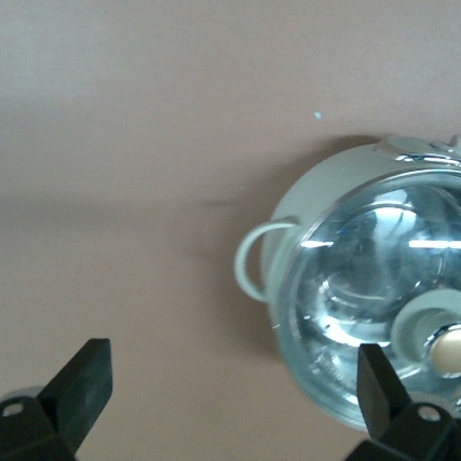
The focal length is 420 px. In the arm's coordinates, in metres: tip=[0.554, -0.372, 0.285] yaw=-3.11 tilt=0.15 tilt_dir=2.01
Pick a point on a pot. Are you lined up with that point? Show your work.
Pot: at (403, 247)
Spot straight below the gripper: (234, 203)
Offset right in the image ~ 0.164 m
Offset up in the image ~ -0.039 m
Image right, in the arm's axes = (cos(yaw), sin(yaw)) = (cos(-3.11), sin(-3.11)) = (-1.000, -0.032)
Image up, in the arm's axes = (-sin(yaw), cos(yaw)) = (0.032, -1.000)
Move = offset right * image right + offset up * image up = 0.164 * (-1.000, -0.032) + (-0.039) * (0.032, -1.000) = (-0.165, 0.034) m
Goal = tip + move = (0.554, -0.372) + (-0.165, 0.034) = (0.389, -0.338) m
Distance to move = sqrt((-0.165)**2 + 0.034**2) = 0.168 m
Lined up (within 0.02 m)? 0.168 >= 0.02, so no
